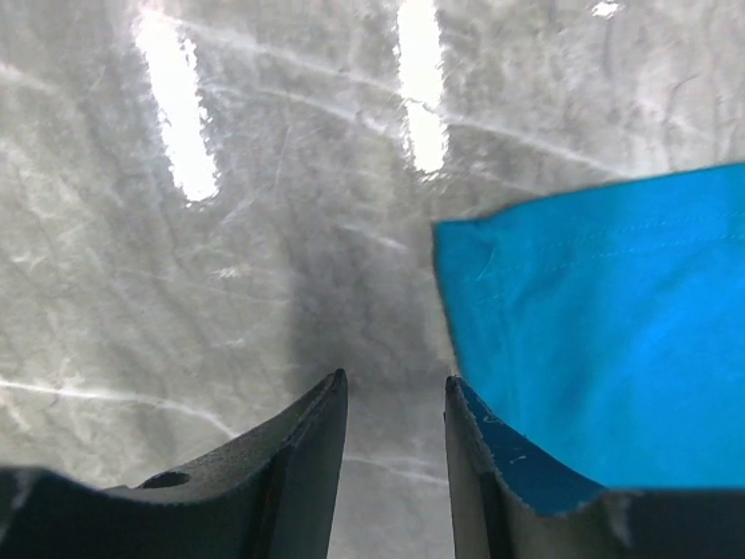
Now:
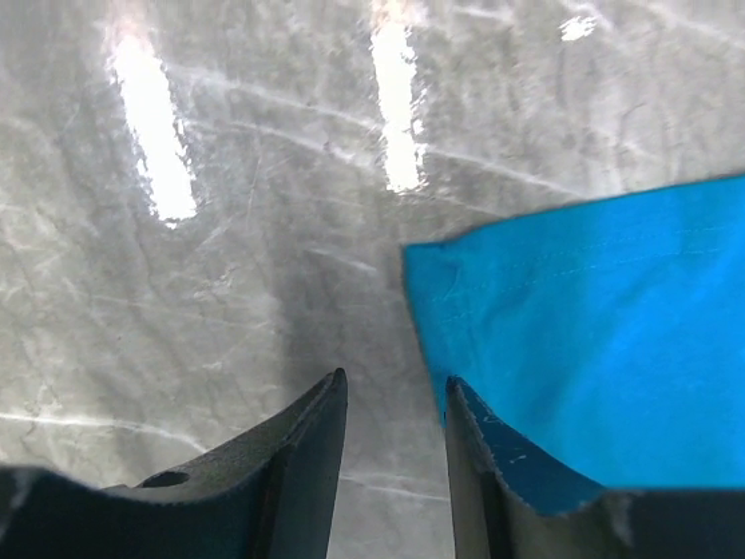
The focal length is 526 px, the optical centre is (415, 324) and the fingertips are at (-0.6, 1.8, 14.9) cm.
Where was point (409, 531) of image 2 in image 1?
[431, 517]
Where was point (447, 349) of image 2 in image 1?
[477, 331]
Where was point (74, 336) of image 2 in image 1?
[97, 308]
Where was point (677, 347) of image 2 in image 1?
[717, 337]
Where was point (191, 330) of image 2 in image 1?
[215, 306]
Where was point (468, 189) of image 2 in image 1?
[505, 164]
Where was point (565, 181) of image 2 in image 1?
[607, 158]
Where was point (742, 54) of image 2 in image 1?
out of view
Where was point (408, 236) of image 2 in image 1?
[441, 212]
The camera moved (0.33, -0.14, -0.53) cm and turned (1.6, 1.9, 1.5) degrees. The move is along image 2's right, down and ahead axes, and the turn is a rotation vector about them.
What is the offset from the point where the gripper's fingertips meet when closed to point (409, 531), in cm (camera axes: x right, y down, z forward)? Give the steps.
Match in image 1: (431, 517)
Lens distortion: small
With the camera's turn undone = (431, 517) rotated by (-1.6, -1.9, -1.5) degrees = (419, 533)
Shift in x = 419 - 409 = 10 px
Pixels from centre = 419 - 415 = 4 px
Depth = (focal length * move right - pixels from centre * move ahead) / shift = (526 * 0.33 - 4 * (-0.53)) / 10 = (173.58 - (-2.12)) / 10 = 175.7 / 10 = 17.6 cm
Right of the camera = (x - centre x) * depth / focal length = (409 - 415) * 17.6 / 526 = -0.2 cm
Down from the camera = (y - centre y) * depth / focal length = (531 - 324) * 17.6 / 526 = 6.9 cm
Offset = (right, down, depth) - fingertips = (-0.2, 6.9, 17.6) - (-0.6, 1.8, 14.9) = (0.4, 5.1, 2.7) cm
Between the fingers? no
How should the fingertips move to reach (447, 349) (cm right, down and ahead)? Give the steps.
Match in image 1: (477, 331)
Lens distortion: small
With the camera's turn undone = (477, 331) rotated by (-1.6, -1.9, -1.5) degrees = (460, 344)
Shift in x = 460 - 447 = 13 px
Pixels from centre = 460 - 415 = 45 px
Depth = (focal length * move right - pixels from centre * move ahead) / shift = (526 * 0.33 - 45 * (-0.53)) / 13 = (173.58 - (-23.85)) / 13 = 197.43 / 13 = 15.2 cm
Right of the camera = (x - centre x) * depth / focal length = (447 - 415) * 15.2 / 526 = 0.9 cm
Down from the camera = (y - centre y) * depth / focal length = (349 - 324) * 15.2 / 526 = 0.7 cm
Offset = (right, down, depth) - fingertips = (0.9, 0.7, 15.2) - (-0.6, 1.8, 14.9) = (1.5, -1.1, 0.3) cm
Between the fingers? maybe
